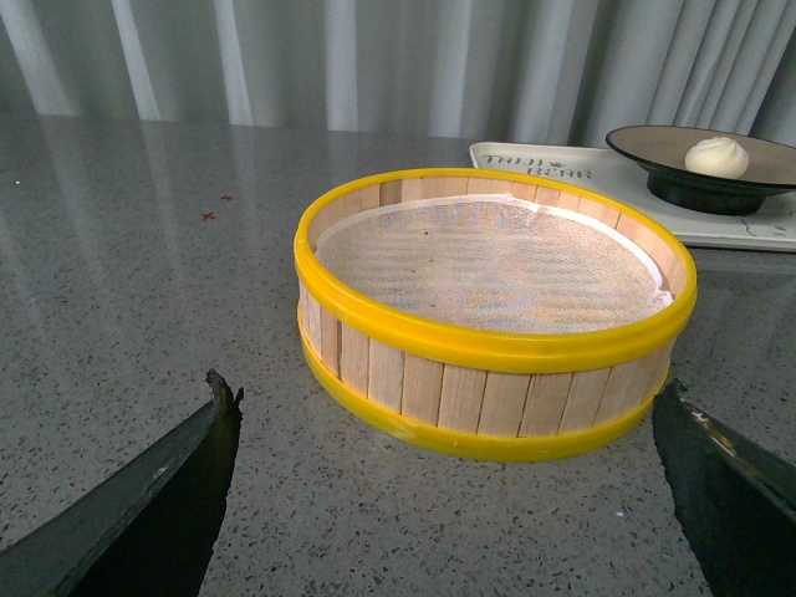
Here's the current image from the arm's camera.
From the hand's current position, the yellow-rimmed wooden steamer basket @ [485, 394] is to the right.
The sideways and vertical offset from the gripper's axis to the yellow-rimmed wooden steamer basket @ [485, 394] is 2.8 centimeters to the right and 6.5 centimeters down.
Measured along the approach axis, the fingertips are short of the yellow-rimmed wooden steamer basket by 8.2 centimeters.
